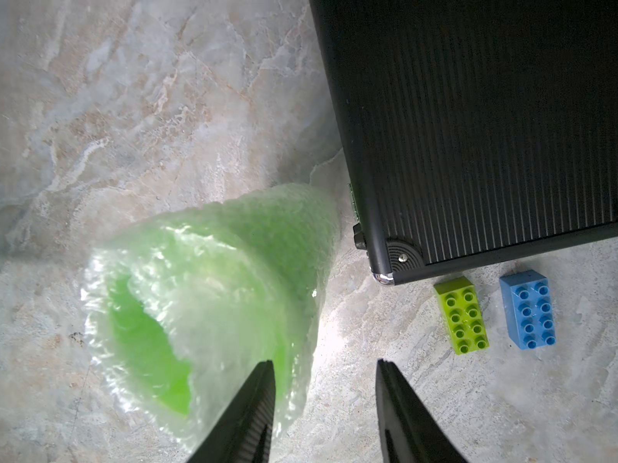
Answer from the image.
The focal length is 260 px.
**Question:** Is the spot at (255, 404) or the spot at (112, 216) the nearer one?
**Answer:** the spot at (255, 404)

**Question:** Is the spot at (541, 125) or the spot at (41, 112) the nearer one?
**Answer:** the spot at (541, 125)

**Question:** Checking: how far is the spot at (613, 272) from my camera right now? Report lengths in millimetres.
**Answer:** about 237 mm

